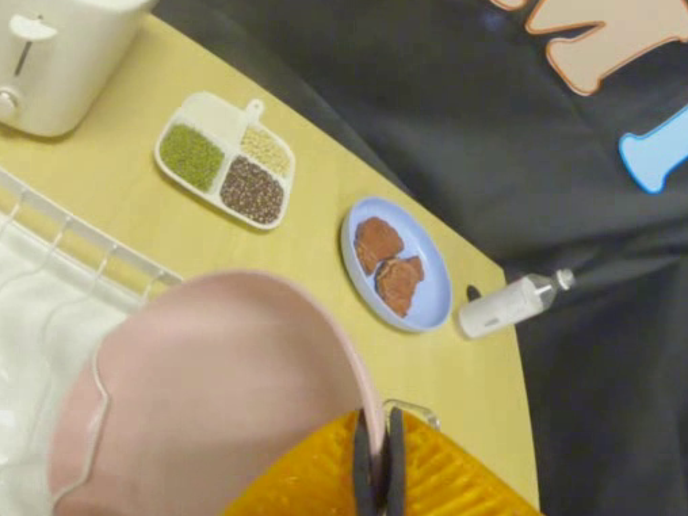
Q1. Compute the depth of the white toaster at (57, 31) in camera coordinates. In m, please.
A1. 0.230

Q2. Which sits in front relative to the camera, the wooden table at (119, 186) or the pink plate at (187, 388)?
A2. pink plate

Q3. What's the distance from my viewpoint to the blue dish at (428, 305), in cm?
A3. 60.6

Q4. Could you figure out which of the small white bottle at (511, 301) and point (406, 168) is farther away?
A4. point (406, 168)

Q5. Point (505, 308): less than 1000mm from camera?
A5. Yes.

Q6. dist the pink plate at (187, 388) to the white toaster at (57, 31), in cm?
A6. 29.6

